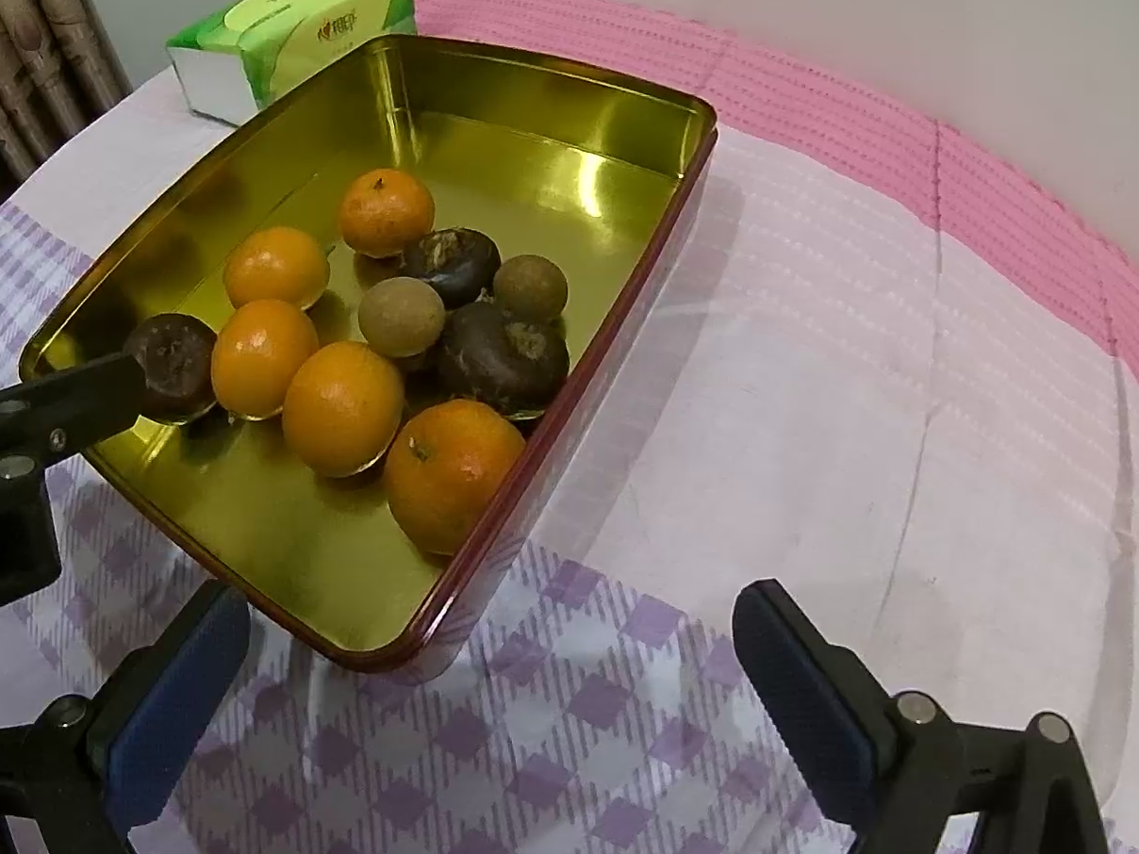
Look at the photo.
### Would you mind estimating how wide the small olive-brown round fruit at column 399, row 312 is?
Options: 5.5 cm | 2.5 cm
2.5 cm

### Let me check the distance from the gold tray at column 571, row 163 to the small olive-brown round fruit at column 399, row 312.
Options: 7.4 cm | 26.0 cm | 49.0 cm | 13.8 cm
13.8 cm

